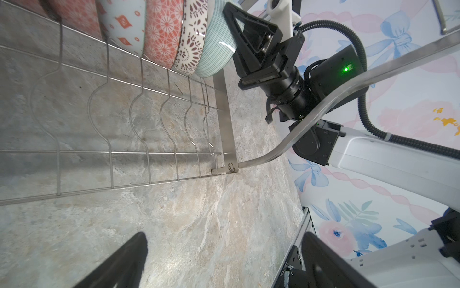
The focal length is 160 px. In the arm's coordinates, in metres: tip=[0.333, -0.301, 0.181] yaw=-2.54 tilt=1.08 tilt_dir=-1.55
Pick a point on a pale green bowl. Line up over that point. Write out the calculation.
Pale green bowl: at (216, 50)
Going straight down, the gripper lands at: (129, 226)
Offset right in the image ~ 0.033 m
Offset up in the image ~ 0.208 m
Image right, in the arm's axes = (cos(yaw), sin(yaw)) = (cos(-2.54), sin(-2.54)) = (-0.824, -0.566)
Image up, in the arm's axes = (-sin(yaw), cos(yaw)) = (0.566, -0.824)
Move = offset right * image right + offset up * image up = 0.033 * (-0.824, -0.566) + 0.208 * (0.566, -0.824) = (0.091, -0.190) m
Target = tip + move = (0.333, -0.301) + (0.091, -0.190) = (0.424, -0.491) m
Length of the move = sqrt(0.091**2 + (-0.190)**2) = 0.211 m
Lined up before moving (within 0.02 m)? 0.211 >= 0.02, so no
